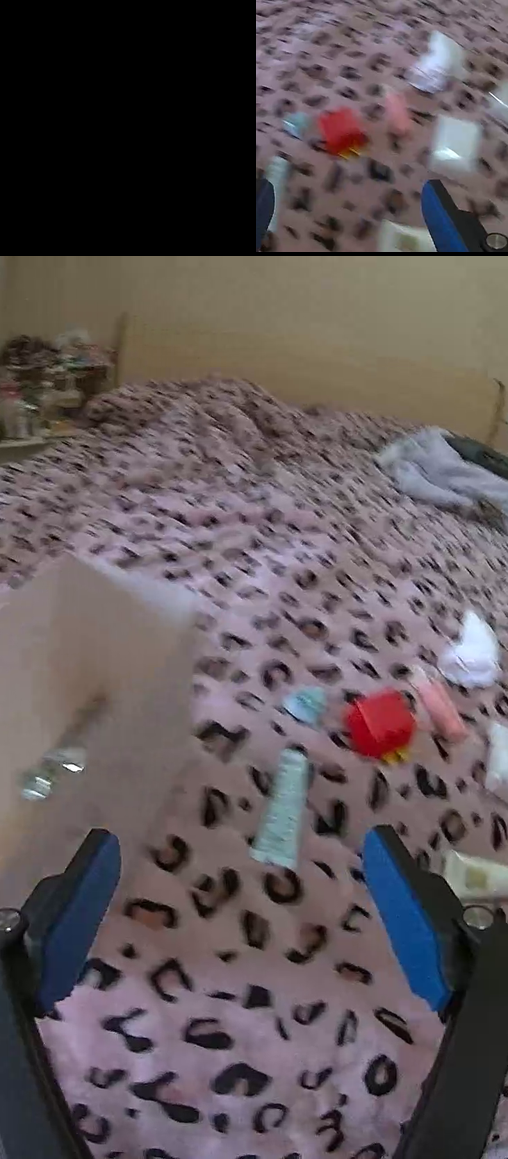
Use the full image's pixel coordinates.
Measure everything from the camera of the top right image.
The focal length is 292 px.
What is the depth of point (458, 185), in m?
0.355
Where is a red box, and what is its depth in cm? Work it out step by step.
Position in the image: (340, 131)
Opposite edges: (334, 109), (348, 157)
Apparent size = √((348 - 334)² + (157 - 109)²) = 50 px
Real size ≈ 7.0 cm
Depth = focal length · real size / apparent size = 292 · 7.0 / 50 = 40.9 cm
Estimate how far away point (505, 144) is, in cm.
37.9
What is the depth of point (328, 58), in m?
0.553
